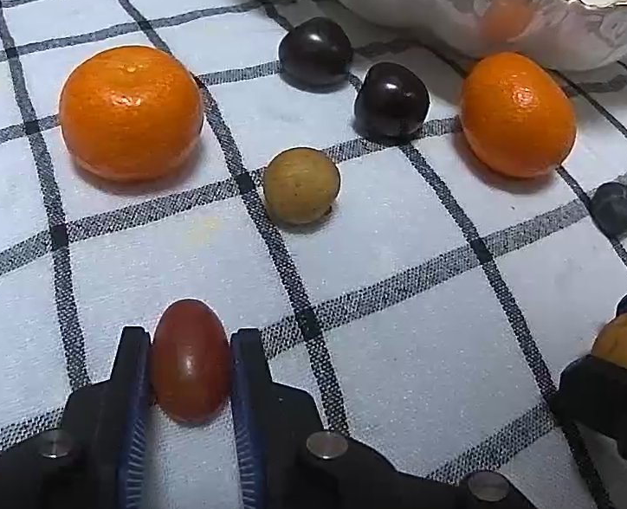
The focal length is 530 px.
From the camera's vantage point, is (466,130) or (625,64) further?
(625,64)

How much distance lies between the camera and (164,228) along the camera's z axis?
0.491ft

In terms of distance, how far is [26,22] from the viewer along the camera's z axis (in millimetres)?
201

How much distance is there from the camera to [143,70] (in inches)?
5.55

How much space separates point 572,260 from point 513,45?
0.280ft

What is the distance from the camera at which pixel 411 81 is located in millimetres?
181

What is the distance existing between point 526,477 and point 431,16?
0.16 metres

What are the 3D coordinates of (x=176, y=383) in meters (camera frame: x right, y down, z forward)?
(-0.029, 0.028, 0.110)

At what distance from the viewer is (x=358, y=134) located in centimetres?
18.8

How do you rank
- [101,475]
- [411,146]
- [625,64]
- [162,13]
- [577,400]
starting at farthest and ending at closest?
[625,64] > [162,13] > [411,146] > [577,400] > [101,475]

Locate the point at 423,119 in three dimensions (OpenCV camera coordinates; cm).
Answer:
(4.1, -4.7, 18.6)

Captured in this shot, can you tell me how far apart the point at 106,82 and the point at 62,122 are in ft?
0.06

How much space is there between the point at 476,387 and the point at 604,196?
0.307 feet

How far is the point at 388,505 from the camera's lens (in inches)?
2.83

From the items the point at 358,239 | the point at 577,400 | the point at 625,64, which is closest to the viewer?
the point at 577,400

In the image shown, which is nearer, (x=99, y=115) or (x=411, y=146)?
(x=99, y=115)

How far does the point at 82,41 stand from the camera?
197 millimetres

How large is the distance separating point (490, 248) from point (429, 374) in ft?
0.17

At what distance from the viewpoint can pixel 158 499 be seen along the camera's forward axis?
106mm

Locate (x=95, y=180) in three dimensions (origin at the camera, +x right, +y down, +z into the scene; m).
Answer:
(-0.068, -0.023, 0.155)

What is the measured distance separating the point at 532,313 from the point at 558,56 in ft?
0.37

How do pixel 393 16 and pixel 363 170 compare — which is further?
pixel 393 16

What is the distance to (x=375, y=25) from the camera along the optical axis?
23.6cm
